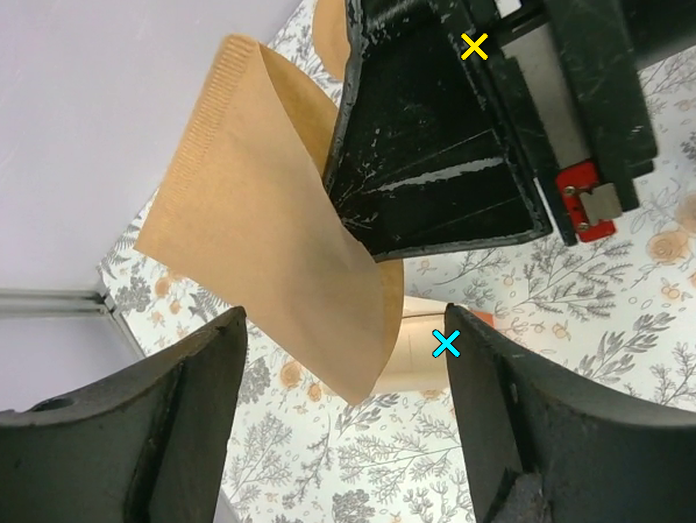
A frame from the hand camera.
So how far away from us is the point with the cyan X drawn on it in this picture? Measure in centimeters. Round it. Roughly 14 centimeters from the viewpoint.
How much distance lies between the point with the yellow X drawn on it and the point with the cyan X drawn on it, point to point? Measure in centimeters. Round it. Approximately 9 centimeters.
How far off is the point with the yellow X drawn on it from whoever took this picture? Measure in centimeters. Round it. Roughly 9 centimeters.
